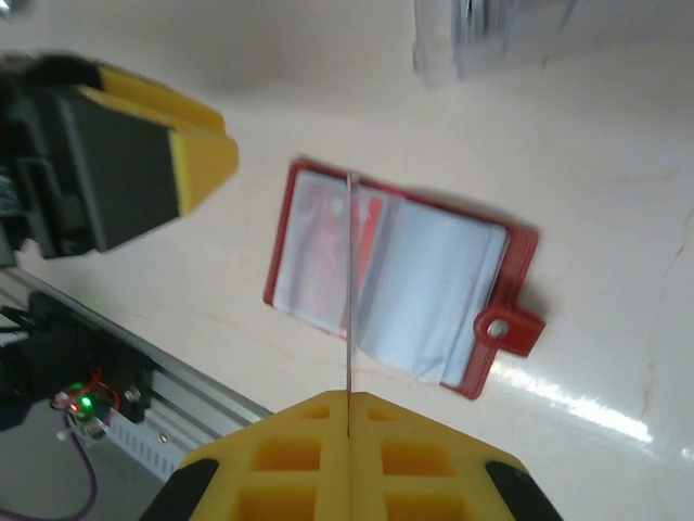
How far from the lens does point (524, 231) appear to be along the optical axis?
22.2 centimetres

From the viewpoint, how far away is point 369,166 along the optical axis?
0.260 metres

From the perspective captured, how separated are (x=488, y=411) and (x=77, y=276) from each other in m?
0.408

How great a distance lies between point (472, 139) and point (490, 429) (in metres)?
0.166

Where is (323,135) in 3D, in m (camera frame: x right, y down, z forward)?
(-0.014, -0.080, 0.272)

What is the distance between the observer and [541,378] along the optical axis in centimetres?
23.1

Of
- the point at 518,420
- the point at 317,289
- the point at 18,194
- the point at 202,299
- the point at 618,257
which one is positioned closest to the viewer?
the point at 18,194

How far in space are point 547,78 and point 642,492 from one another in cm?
21.4

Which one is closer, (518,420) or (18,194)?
(18,194)

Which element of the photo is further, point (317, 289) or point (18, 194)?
point (317, 289)

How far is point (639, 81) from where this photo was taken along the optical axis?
191 mm

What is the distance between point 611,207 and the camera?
8.01 inches

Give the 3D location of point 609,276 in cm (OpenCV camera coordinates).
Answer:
(13.0, 0.8, 20.8)

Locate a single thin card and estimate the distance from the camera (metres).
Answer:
(349, 282), 0.272 metres

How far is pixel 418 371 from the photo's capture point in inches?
10.08

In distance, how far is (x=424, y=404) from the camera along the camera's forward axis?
267 mm

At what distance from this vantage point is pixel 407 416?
3.10 inches

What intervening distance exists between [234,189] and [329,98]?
99mm
